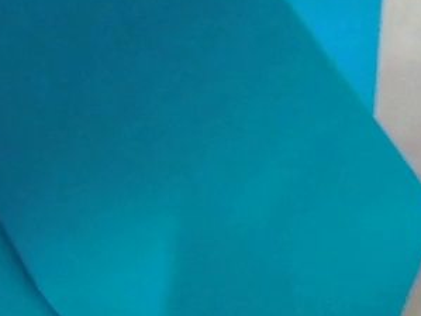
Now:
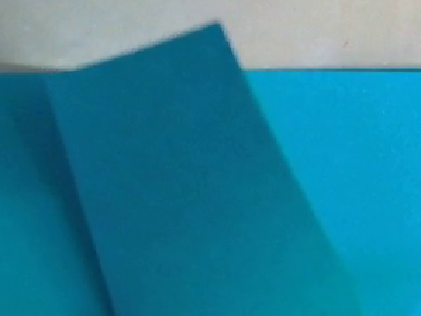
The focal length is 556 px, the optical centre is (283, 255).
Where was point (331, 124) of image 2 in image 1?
out of view
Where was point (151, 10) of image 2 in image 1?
out of view
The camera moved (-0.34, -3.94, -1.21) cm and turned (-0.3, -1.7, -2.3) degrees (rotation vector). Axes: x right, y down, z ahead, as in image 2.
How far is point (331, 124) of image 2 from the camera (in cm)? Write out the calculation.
Match in image 1: out of view, so can't triangulate
Depth by eye ≈ 7.4 cm
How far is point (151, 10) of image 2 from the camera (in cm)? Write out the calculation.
Match in image 1: out of view, so can't triangulate
Depth by eye ≈ 5.5 cm
